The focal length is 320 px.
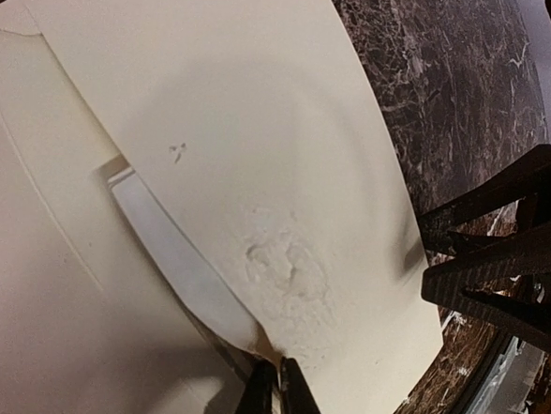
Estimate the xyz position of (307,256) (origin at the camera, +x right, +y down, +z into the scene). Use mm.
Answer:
(10, 15, 99)

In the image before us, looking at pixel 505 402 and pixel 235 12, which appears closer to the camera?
pixel 235 12

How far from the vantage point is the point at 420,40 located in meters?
0.142

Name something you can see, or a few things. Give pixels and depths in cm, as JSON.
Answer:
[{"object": "pale strip", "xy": [179, 256], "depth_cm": 7.7}]

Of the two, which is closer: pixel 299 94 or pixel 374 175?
pixel 299 94

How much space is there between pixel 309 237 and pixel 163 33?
2.87 inches

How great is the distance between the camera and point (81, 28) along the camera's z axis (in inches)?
2.36

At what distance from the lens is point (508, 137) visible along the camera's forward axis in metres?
0.231

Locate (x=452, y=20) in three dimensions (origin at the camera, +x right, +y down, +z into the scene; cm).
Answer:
(11.9, -12.3, 16.7)

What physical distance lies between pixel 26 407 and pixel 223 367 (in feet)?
0.193

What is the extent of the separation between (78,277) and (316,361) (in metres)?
0.082

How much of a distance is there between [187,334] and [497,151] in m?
0.248

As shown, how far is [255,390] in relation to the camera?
0.074 meters

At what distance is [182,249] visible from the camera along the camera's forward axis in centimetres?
7.7

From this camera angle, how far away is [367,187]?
0.115m

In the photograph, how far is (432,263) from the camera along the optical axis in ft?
0.495

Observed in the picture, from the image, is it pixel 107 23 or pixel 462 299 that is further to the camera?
pixel 462 299

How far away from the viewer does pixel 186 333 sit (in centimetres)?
8.0
